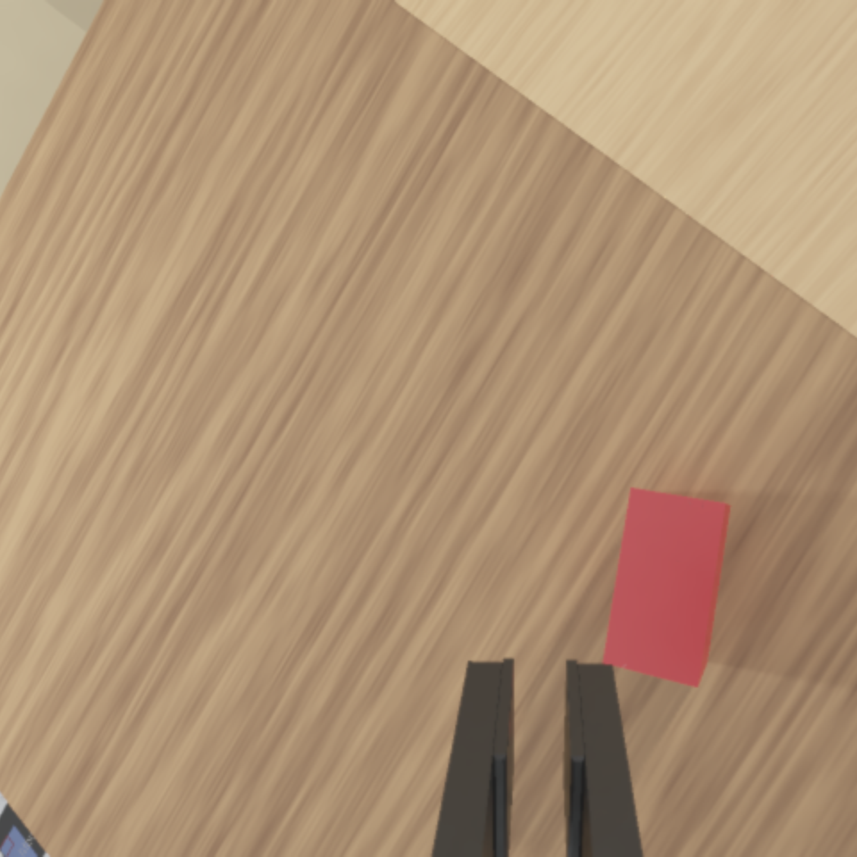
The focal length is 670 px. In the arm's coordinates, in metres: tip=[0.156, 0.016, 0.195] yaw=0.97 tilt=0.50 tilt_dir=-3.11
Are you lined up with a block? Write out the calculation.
Block: pixel (666, 586)
Where the gripper would land: (649, 618)
Error right in the picture: about 0.005 m
Error up in the picture: about 0.010 m
Picture right, in the arm's axes = (cos(yaw), sin(yaw)) = (cos(0.97), sin(0.97)) = (0.565, 0.825)
Picture up, in the arm's axes = (-sin(yaw), cos(yaw)) = (-0.825, 0.565)
Move = error right * picture right + error up * picture up = 0.005 * (0.565, 0.825) + 0.010 * (-0.825, 0.565) = (-0.005, 0.010) m
Goal = tip + move = (0.156, 0.016) + (-0.005, 0.010) = (0.151, 0.026) m
Distance to move = sqrt((-0.005)^2 + 0.010^2) = 0.011 m
Lined up (within 0.02 m)? 0.011 < 0.02, so yes
